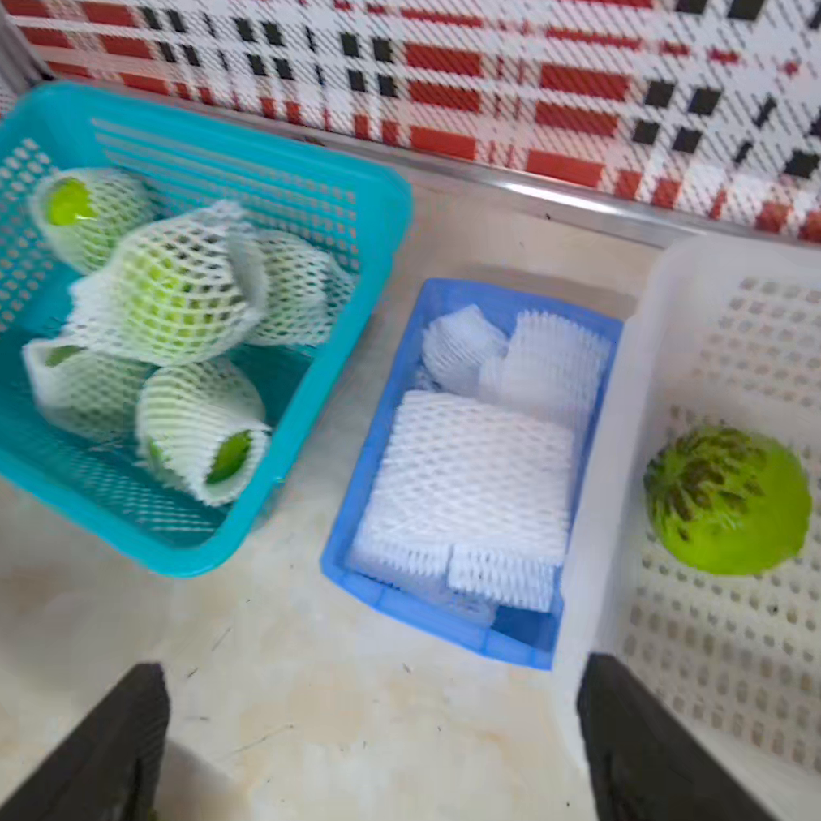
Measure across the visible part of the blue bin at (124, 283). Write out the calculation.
Physical span ≈ 26.3 cm
Opposite edges: (5, 476), (224, 122)
Span in pixels = √((224 - 5)² + (476 - 122)²) = 416 px
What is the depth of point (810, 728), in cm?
28.2
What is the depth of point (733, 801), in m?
0.07
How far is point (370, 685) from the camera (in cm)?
32.6
